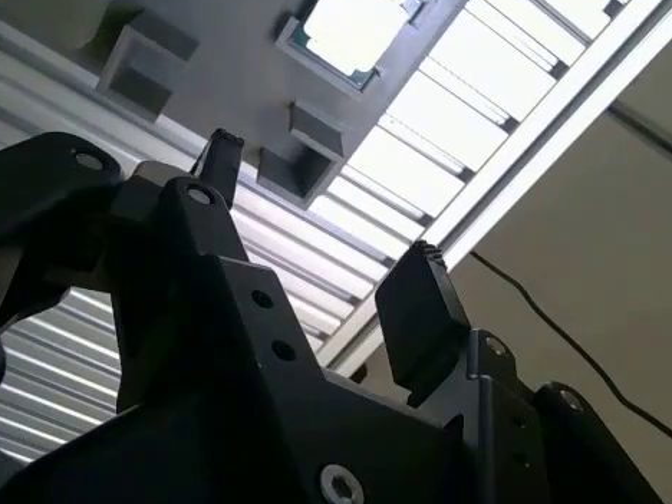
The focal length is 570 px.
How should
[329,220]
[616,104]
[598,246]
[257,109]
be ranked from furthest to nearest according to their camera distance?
[598,246] > [616,104] > [329,220] > [257,109]

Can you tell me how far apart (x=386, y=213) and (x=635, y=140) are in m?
1.10

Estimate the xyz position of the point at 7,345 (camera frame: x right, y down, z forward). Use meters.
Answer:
(-0.248, 0.071, 0.417)

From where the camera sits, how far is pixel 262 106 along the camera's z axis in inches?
12.57

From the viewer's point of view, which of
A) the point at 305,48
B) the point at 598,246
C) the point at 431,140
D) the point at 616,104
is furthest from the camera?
the point at 598,246

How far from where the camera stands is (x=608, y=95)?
13.18 inches

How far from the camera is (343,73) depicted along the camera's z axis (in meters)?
0.30

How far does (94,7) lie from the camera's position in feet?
0.53

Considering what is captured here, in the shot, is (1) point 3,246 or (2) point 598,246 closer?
(1) point 3,246

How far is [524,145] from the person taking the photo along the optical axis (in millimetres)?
352

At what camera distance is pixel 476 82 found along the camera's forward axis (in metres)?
0.33

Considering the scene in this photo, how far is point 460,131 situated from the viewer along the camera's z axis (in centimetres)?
34.3

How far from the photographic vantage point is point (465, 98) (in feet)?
1.09

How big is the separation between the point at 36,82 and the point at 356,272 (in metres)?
0.23

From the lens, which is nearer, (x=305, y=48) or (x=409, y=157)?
(x=305, y=48)

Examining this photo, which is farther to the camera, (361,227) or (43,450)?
(43,450)

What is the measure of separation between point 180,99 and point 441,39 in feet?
0.49

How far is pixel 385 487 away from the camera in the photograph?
68mm

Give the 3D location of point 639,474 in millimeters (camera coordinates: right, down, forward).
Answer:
(53, 39, 103)

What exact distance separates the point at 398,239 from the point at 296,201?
9.8 centimetres

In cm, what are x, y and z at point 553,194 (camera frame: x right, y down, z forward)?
(49.2, -13.1, 131.0)

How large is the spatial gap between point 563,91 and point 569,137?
29mm

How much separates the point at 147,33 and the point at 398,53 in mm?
132
